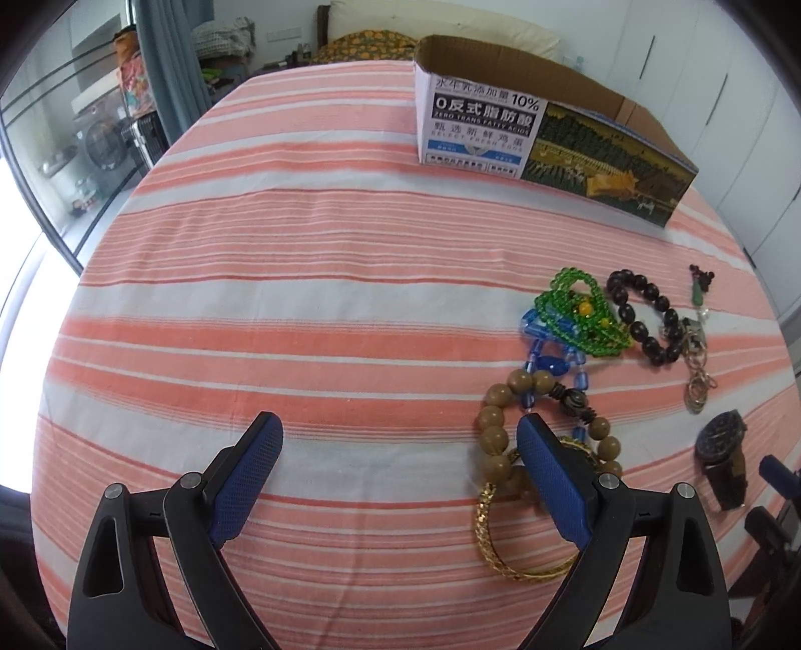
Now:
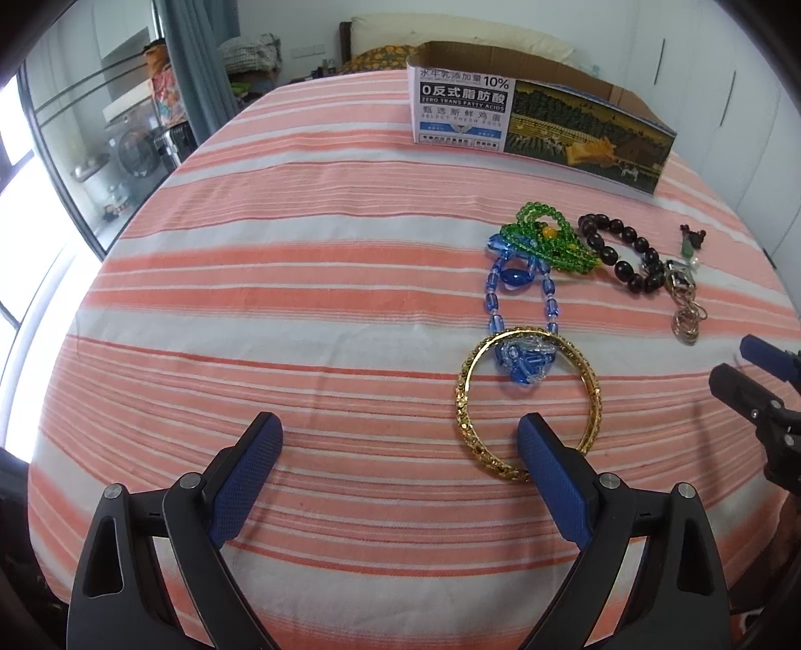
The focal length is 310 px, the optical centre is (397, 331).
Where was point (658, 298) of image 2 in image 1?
[674, 366]
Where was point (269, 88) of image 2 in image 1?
[241, 74]
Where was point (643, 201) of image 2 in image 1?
[655, 237]
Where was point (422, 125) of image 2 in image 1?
[430, 144]
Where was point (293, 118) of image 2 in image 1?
[271, 120]
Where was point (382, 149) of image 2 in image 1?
[382, 172]
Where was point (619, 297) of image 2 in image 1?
[642, 374]
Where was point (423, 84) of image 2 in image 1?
[438, 95]
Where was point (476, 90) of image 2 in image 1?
[500, 109]
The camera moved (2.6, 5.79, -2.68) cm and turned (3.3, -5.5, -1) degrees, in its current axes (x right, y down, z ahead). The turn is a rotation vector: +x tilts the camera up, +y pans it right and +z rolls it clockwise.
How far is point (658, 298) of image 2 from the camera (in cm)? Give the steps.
In image 1: (674, 366)
Lens distortion: too large to triangulate
Estimated depth ≈ 15.3 cm
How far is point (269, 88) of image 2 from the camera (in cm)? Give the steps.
In image 1: (241, 74)
Lens distortion: too large to triangulate
Estimated depth ≈ 158.3 cm
